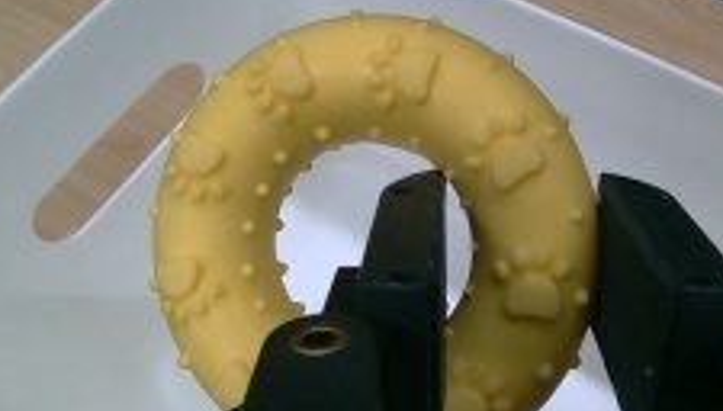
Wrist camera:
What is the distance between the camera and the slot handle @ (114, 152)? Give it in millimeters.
396 millimeters

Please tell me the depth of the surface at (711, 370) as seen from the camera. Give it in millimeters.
71 millimeters

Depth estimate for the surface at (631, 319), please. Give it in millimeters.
80 millimeters

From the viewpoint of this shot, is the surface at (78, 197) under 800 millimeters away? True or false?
True

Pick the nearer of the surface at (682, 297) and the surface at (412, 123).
The surface at (682, 297)

